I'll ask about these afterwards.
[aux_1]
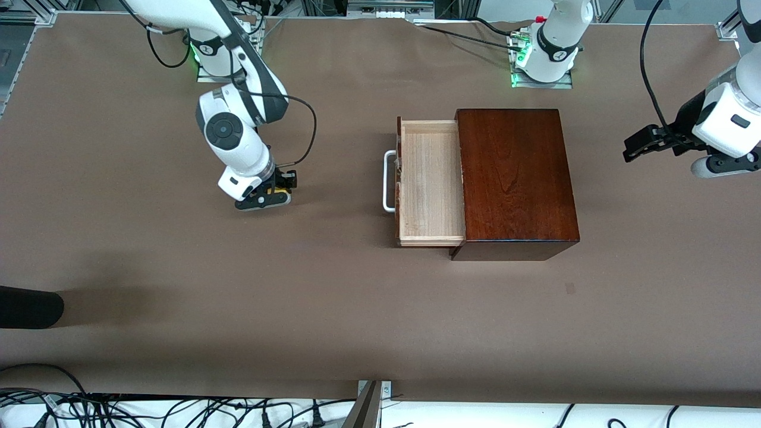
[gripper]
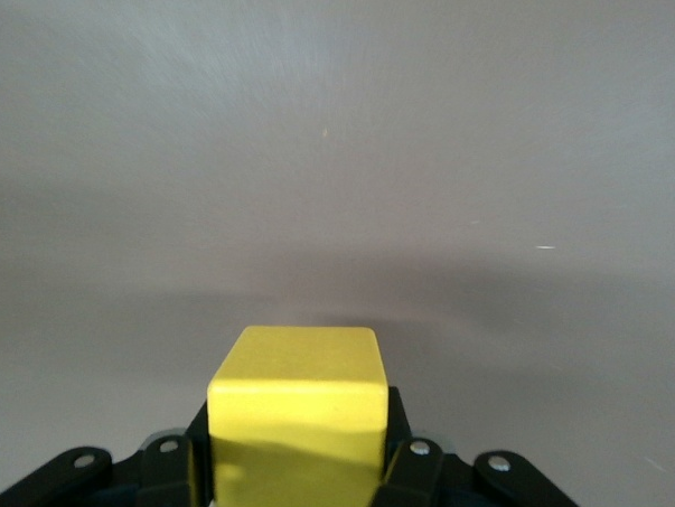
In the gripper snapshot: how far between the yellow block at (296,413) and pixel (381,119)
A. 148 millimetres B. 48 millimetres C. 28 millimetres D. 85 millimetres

A.

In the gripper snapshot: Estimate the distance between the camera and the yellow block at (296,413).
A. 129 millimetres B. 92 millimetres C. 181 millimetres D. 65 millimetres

A.

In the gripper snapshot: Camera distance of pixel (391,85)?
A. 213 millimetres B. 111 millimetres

A.

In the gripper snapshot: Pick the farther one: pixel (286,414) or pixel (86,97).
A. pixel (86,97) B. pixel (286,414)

A.

